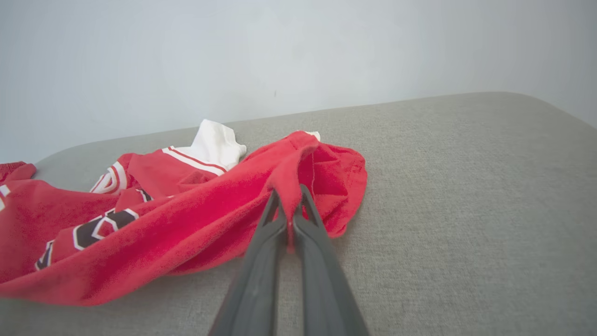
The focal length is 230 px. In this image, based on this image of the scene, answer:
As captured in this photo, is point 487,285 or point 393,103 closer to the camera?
point 487,285

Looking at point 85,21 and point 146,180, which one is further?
point 85,21

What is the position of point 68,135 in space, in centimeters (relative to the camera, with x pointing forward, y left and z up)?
(69.8, 72.8, 15.6)

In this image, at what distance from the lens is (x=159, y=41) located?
1.715 feet

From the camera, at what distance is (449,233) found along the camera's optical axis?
17.0cm

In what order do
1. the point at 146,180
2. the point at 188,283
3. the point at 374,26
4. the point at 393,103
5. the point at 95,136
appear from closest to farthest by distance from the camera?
the point at 188,283 < the point at 146,180 < the point at 393,103 < the point at 374,26 < the point at 95,136

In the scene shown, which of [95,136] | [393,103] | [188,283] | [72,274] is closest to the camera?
[72,274]

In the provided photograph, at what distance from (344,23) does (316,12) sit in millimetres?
59

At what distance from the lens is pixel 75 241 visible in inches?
6.19

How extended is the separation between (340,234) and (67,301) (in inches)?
7.32

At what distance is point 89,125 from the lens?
26.33 inches

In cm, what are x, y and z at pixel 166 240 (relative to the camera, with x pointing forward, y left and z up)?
(14.6, 8.5, -3.6)

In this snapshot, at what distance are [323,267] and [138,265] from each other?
0.137 meters

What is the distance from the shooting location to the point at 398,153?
25.2 cm

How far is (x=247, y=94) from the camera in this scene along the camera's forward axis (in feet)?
1.870

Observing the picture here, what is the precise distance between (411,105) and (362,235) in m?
0.278

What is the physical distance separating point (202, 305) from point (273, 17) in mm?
534

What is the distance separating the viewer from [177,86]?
0.577 m

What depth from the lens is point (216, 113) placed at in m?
0.608

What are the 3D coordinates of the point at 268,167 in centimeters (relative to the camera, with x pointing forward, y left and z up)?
(15.2, 2.0, 1.1)

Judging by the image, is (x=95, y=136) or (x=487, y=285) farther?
(x=95, y=136)

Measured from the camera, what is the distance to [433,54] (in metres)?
0.478

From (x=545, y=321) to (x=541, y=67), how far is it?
1.971ft
